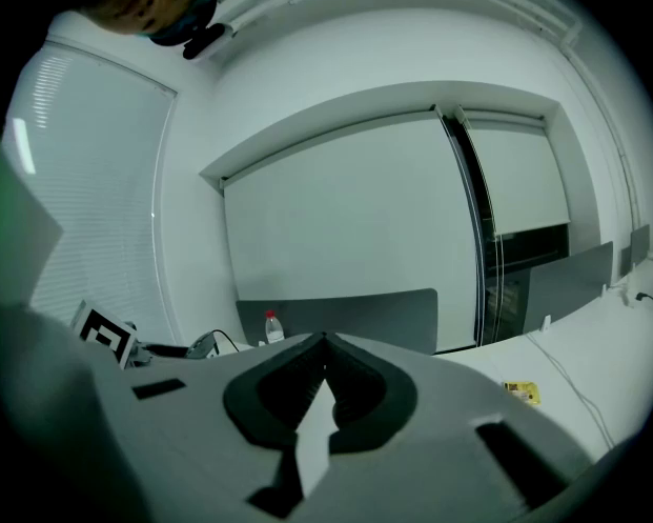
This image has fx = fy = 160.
Prompt: Tell me how far into the scene pixel (330, 212) sits, measured from the camera. Measure in millimeters. No need to be exact. Digits only.
Response: 672

Prompt: What distance separates pixel (267, 238) from the camera? Measure in millimeters. No need to be exact. Digits only.
Response: 786

Prompt: Now find how far pixel (306, 300) is from pixel (365, 264). Measure in millimeters. No need to be exact. Digits only.
Response: 284

Prompt: How far away from the viewer does pixel (365, 264) sit? Measure in millimeters. No need to be exact. Digits only.
Response: 651

Prompt: Tell me the distance from the camera to pixel (324, 387). Measure in millimeters. No need to be exact. Digits only.
Response: 412

Prompt: Estimate how far pixel (420, 319) lies from pixel (205, 249) in the physical scene. Measure in millimeters. No need to be exact. Digits only.
Response: 1058

Prompt: For this photo, is pixel (420, 319) or pixel (306, 300) closer to the camera?
Response: pixel (420, 319)

Prompt: How far do you reckon pixel (267, 238) is from pixel (324, 387)? Measure in millimeters. No need to be exact. Digits only.
Response: 697

